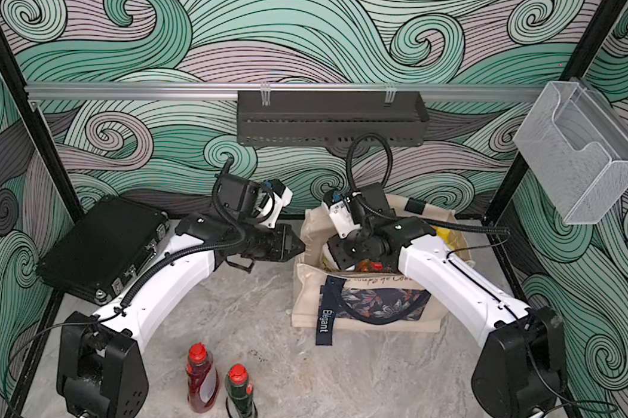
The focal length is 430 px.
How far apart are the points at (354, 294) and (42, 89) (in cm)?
82.1
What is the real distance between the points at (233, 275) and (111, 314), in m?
0.609
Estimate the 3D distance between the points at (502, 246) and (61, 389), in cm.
117.5
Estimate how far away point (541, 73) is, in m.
0.960
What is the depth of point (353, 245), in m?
0.783
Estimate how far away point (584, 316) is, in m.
0.928
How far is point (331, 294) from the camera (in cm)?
84.7
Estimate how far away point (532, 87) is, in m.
0.970
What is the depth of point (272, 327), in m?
1.014
